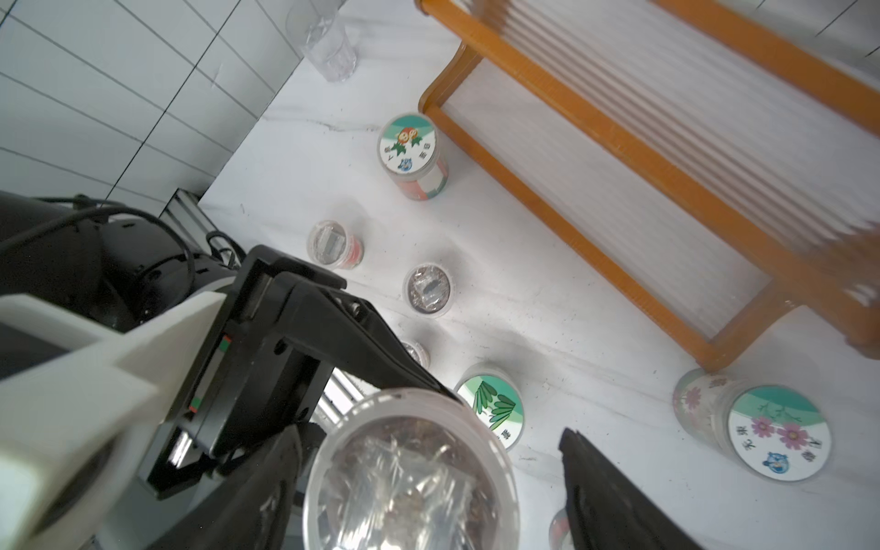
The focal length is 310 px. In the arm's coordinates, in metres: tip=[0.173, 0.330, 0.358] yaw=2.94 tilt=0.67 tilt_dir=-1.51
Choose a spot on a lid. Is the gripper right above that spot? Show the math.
Lid: at (408, 140)
Spot straight below the gripper: (480, 362)
Gap right in the image ≈ -0.081 m
Gap up in the image ≈ 0.265 m
Image right, in the arm's axes = (cos(yaw), sin(yaw)) = (cos(2.94), sin(2.94)) = (-0.980, 0.200)
Image up, in the arm's axes = (-sin(yaw), cos(yaw)) = (-0.200, -0.980)
Move = gap right * image right + gap up * image up = -0.081 * (-0.980, 0.200) + 0.265 * (-0.200, -0.980) = (0.026, -0.276) m
Target = tip + move = (0.173, 0.330) + (0.026, -0.276) = (0.199, 0.054) m
Length of the move = sqrt(0.026^2 + (-0.276)^2) = 0.277 m
Lined up (within 0.02 m)? 0.277 >= 0.02, so no
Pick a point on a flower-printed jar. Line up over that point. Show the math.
Flower-printed jar: at (762, 425)
Spot straight below the gripper: (480, 362)
Gap right in the image ≈ 0.258 m
Gap up in the image ≈ -0.041 m
Image right, in the arm's axes = (cos(yaw), sin(yaw)) = (cos(2.94), sin(2.94)) = (-0.980, 0.200)
Image up, in the arm's axes = (-sin(yaw), cos(yaw)) = (-0.200, -0.980)
Move = gap right * image right + gap up * image up = 0.258 * (-0.980, 0.200) + (-0.041) * (-0.200, -0.980) = (-0.245, 0.092) m
Target = tip + move = (0.173, 0.330) + (-0.245, 0.092) = (-0.072, 0.422) m
Length of the move = sqrt((-0.245)^2 + 0.092^2) = 0.262 m
Lined up to begin with (within 0.02 m)? 0.262 >= 0.02, so no
